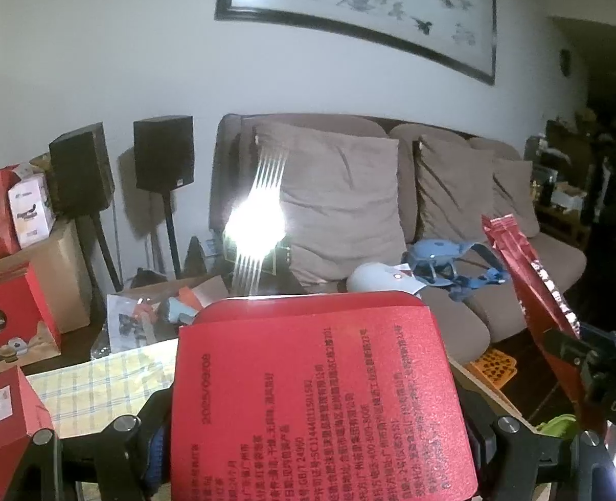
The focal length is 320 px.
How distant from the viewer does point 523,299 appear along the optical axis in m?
0.19

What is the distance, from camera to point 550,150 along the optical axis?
1896 millimetres

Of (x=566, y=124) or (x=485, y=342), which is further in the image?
(x=566, y=124)

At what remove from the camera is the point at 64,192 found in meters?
0.63

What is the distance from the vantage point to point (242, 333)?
0.08m

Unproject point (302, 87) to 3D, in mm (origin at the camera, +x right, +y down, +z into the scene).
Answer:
(-25, -644, 1126)

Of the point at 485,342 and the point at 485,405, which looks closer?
the point at 485,405

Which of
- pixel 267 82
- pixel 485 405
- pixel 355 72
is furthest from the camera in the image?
pixel 355 72

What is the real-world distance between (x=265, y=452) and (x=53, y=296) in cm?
85.2

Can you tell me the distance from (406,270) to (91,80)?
1252mm

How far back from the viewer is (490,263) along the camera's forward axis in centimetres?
104.8

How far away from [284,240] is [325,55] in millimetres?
896

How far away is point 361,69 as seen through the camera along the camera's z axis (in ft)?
3.92

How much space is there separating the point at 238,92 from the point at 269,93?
0.12 meters

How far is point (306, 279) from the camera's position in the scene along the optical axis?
92.7 cm

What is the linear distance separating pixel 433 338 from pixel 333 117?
3.815ft

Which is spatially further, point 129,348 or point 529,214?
point 529,214

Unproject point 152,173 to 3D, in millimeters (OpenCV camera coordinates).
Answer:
(-474, -241, 861)

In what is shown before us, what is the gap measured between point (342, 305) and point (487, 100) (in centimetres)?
214.3

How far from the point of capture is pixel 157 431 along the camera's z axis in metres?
0.07

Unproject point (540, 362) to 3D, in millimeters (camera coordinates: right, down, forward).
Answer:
(1115, 513, 1139)

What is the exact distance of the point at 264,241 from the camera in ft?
2.16

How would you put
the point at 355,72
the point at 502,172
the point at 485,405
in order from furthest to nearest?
1. the point at 502,172
2. the point at 355,72
3. the point at 485,405
